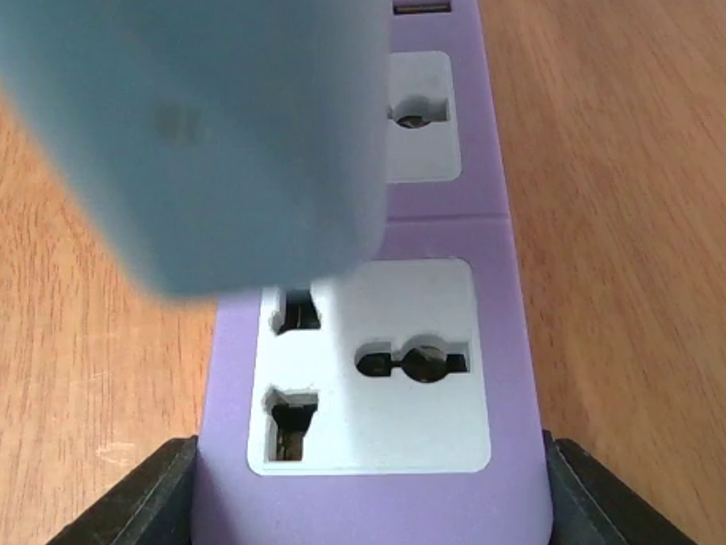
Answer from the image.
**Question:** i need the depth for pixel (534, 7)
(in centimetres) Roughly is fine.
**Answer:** approx. 18 centimetres

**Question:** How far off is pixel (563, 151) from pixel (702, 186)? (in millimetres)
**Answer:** approx. 32 millimetres

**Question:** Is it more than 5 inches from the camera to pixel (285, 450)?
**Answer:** no

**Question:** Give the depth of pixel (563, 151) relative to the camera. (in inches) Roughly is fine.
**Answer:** approx. 6 inches

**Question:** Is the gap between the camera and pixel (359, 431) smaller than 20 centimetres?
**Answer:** yes

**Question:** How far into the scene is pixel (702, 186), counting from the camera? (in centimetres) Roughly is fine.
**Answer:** approx. 14 centimetres

